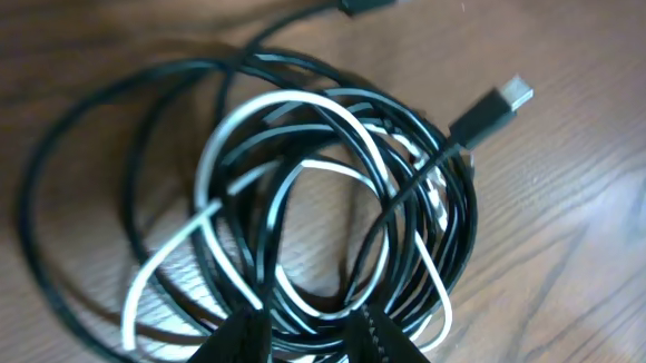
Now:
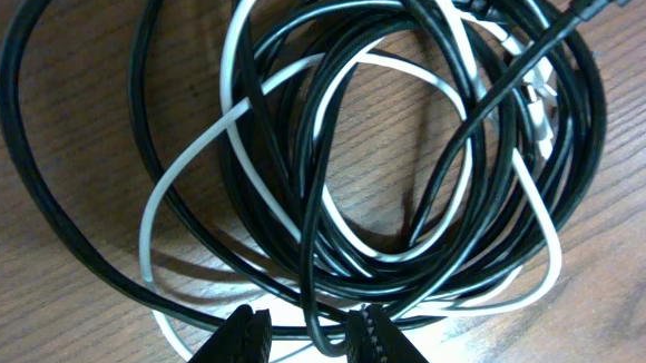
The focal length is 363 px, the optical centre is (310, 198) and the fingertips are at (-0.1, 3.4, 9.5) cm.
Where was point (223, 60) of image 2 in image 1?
[201, 173]
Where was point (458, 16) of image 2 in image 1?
[372, 136]
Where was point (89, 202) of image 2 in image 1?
[78, 284]
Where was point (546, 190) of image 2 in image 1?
[443, 258]
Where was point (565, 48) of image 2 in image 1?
[449, 161]
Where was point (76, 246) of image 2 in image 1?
[67, 322]
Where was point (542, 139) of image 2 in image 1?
[440, 217]
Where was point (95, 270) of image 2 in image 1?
[82, 342]
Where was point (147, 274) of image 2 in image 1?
[129, 344]
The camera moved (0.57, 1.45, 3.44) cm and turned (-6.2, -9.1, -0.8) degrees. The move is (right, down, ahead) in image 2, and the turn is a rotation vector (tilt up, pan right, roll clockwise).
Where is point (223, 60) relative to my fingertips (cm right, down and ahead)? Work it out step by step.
In image 1: (201, 173)
Lens distortion: small
Corrected for the turn = (201, 173) rotated by (6.2, 9.1, 0.8) degrees = (261, 133)
Shift in y = 133 - 60 = 73 px
Pixels from centre = 133 - 198 = -65 px
Depth = (focal length · move down - pixels from centre · move ahead) / shift = (363 · 1.45 - (-65) · 3.44) / 73 = (526.35 - (-223.6)) / 73 = 749.95 / 73 = 10.3 cm
Right of the camera = (x - centre x) · depth / focal length = (223 - 310) · 10.3 / 363 = -2.5 cm
Down from the camera = (y - centre y) · depth / focal length = (60 - 198) · 10.3 / 363 = -3.9 cm
Offset = (right, down, depth) - fingertips = (-2.5, -3.9, 10.3) - (-0.1, 3.4, 9.5) = (-2.4, -7.3, 0.8) cm
Between the fingers? no
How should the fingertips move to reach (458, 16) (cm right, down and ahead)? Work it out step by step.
In image 1: (372, 136)
Lens distortion: small
Corrected for the turn = (372, 136) rotated by (6.2, 9.1, 0.8) degrees = (437, 92)
Shift in y = 92 - 16 = 76 px
Pixels from centre = 92 - 198 = -106 px
Depth = (focal length · move down - pixels from centre · move ahead) / shift = (363 · 1.45 - (-106) · 3.44) / 76 = (526.35 - (-364.64)) / 76 = 890.99 / 76 = 11.7 cm
Right of the camera = (x - centre x) · depth / focal length = (458 - 310) · 11.7 / 363 = 4.8 cm
Down from the camera = (y - centre y) · depth / focal length = (16 - 198) · 11.7 / 363 = -5.9 cm
Offset = (right, down, depth) - fingertips = (4.8, -5.9, 11.7) - (-0.1, 3.4, 9.5) = (4.9, -9.3, 2.2) cm
Between the fingers? no
